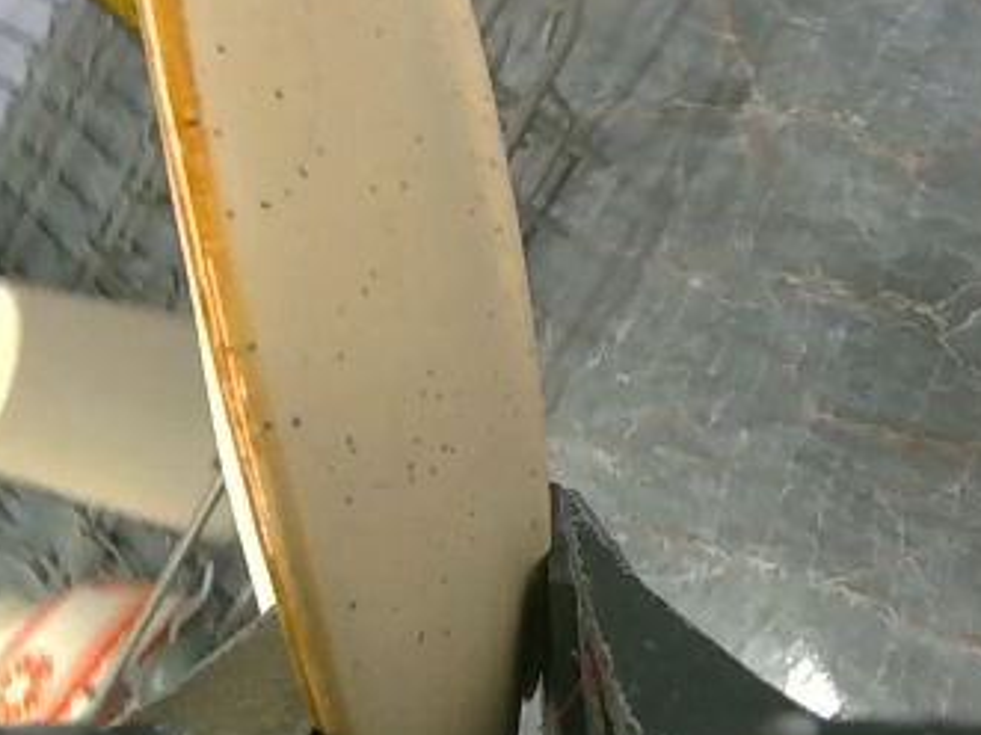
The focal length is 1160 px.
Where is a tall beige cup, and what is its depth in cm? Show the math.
Position in the image: (66, 392)
Opposite edges: (51, 489), (106, 305)
Apparent span = sqrt((106 - 51)^2 + (489 - 305)^2) = 192 px
Real span ≈ 6.5 cm
Distance from the camera = focal length * real span / apparent span = 1160 * 6.5 / 192 = 39.3 cm
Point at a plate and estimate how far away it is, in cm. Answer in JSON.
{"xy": [303, 4], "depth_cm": 8.0}
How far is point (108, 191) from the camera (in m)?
0.624
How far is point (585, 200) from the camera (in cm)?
42.7
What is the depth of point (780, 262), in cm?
37.1
